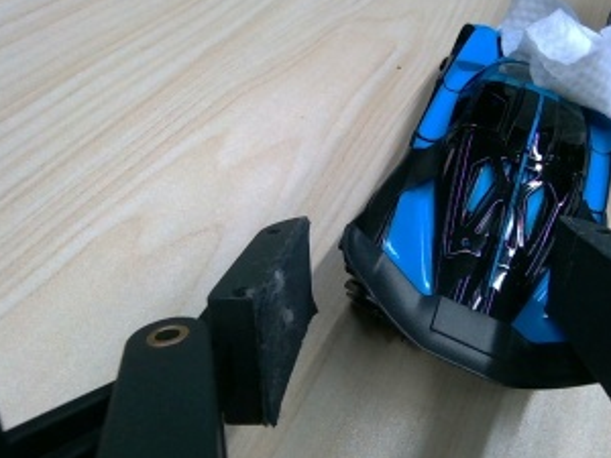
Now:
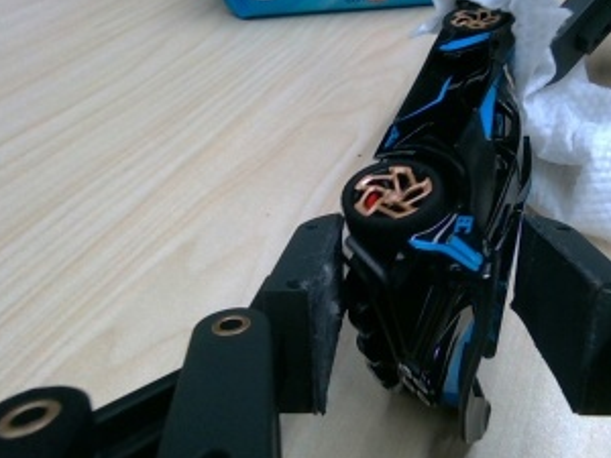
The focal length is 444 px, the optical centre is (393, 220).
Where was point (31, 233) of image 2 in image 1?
[40, 103]
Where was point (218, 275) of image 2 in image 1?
[251, 174]
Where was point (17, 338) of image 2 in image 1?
[34, 214]
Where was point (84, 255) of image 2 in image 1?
[102, 135]
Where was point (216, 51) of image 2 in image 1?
out of view
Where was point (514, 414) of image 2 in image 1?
hidden
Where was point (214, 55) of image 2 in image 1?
out of view
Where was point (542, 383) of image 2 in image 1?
hidden
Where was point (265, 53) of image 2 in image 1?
out of view
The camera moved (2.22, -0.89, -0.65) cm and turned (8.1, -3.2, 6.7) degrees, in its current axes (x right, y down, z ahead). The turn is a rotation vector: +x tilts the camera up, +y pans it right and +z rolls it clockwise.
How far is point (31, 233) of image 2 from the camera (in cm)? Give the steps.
Same point in image 1: (40, 103)
Lens distortion: small
Without the rotation = (40, 103) rotated by (-8.1, 3.2, -6.7) degrees = (78, 209)
Disparity in x = 78 - 31 = 47 px
Pixels from centre = 78 - 393 = -315 px
Depth = (focal length * move right - pixels from centre * move ahead) / disparity = (444 * 2.22 - (-315) * (-0.65)) / 47 = (985.68 - 204.75) / 47 = 780.93 / 47 = 16.6 cm
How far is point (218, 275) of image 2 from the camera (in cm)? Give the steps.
Same point in image 1: (251, 174)
Lens distortion: small
Without the rotation = (251, 174) rotated by (-8.1, 3.2, -6.7) degrees = (277, 252)
Disparity in x = 277 - 218 = 59 px
Pixels from centre = 277 - 393 = -116 px
Depth = (focal length * move right - pixels from centre * move ahead) / disparity = (444 * 2.22 - (-116) * (-0.65)) / 59 = (985.68 - 75.4) / 59 = 910.28 / 59 = 15.4 cm
